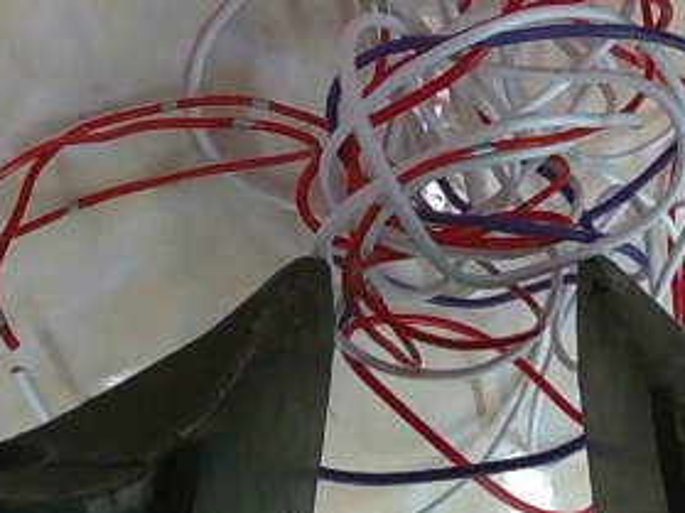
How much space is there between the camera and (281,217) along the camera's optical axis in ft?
0.558

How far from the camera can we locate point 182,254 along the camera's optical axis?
0.166 m

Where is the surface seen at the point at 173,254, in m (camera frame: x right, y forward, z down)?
(-0.028, 0.166, -0.001)

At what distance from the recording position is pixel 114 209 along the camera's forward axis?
16.0 cm

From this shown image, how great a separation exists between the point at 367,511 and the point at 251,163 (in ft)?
0.245

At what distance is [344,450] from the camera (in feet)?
0.618

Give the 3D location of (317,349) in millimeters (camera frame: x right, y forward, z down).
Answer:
(-3, 138, 13)

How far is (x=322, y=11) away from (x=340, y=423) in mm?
77

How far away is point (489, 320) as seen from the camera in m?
0.187

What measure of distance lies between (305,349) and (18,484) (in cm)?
6.2

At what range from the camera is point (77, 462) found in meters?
0.075

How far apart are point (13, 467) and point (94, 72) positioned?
92 millimetres

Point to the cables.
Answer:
(482,158)

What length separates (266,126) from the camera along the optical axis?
0.164 meters

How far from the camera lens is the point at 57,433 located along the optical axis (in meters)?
0.085
